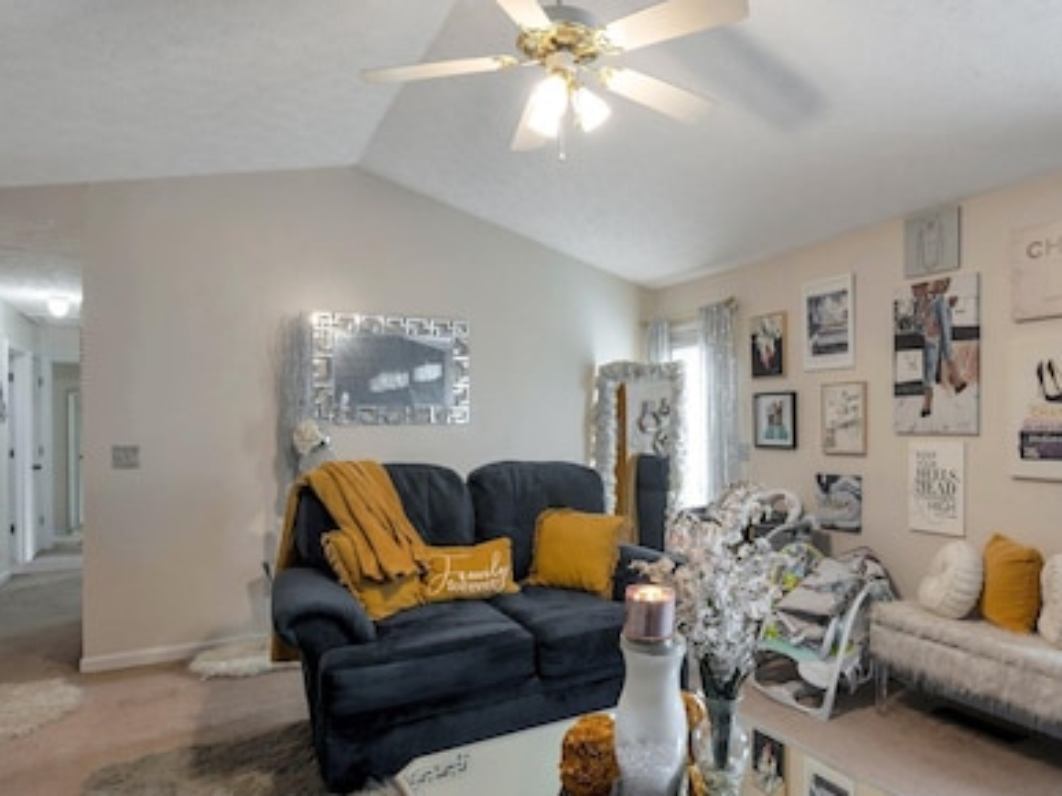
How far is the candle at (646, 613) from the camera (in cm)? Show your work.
Opposite edges: (649, 583), (649, 643)
Physical size ≈ 11.8 cm
Size in the image = 643 - 583 = 60 px
Focal length ≈ 710 px
Distance from the camera = focal length * physical size / size in the image = 710 * 11.8 / 60 = 139.6 cm
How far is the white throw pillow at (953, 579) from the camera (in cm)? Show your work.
Opposite edges: (952, 539), (952, 620)
Physical size ≈ 34.1 cm
Size in the image = 620 - 539 = 81 px
Distance from the camera = focal length * physical size / size in the image = 710 * 34.1 / 81 = 298.9 cm
